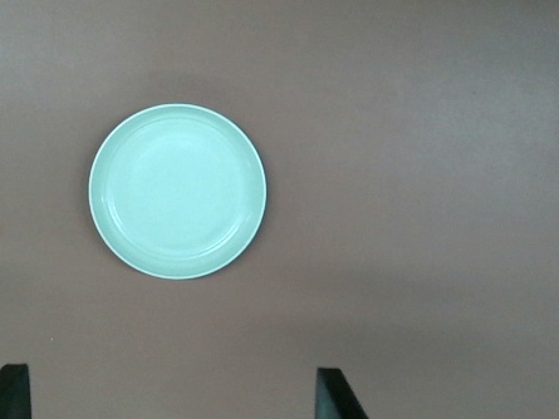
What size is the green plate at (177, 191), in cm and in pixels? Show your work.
True size ≈ 20.0 cm
Edges: (88, 191), (266, 191)
Size in the image = 266 - 88 = 178 px
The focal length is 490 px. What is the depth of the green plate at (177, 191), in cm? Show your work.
Distance = focal length · true size / size in the image = 490 · 20.0 / 178 = 55.1 cm
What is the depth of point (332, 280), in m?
0.585
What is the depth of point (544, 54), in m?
0.557
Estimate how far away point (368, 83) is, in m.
0.558
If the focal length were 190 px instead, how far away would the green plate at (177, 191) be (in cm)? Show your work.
Distance = focal length · true size / size in the image = 190 · 20.0 / 178 = 21.3 cm
